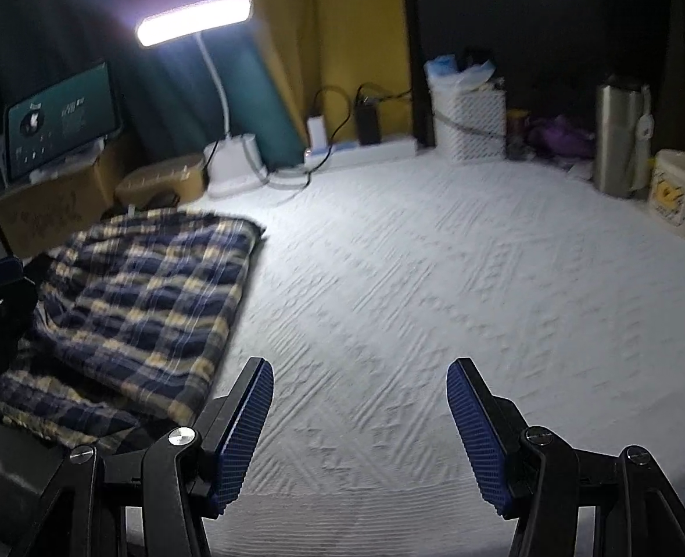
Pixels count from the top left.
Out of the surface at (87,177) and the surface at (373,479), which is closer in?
surface at (373,479)
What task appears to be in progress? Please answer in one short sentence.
The gripper is open over the white cloth and holds nothing, so the specific task is not clear.
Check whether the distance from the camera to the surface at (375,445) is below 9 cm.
no
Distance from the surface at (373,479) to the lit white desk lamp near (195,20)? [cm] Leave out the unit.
51.5
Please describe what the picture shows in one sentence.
Two black gripper fingers with ribbed blue pads extend over a surface covered with a white textured cloth, with a folded plaid fabric, a lamp, a screen, cables and various containers around its edges.
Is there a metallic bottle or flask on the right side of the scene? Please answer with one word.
Yes
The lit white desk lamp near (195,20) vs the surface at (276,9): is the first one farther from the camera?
no
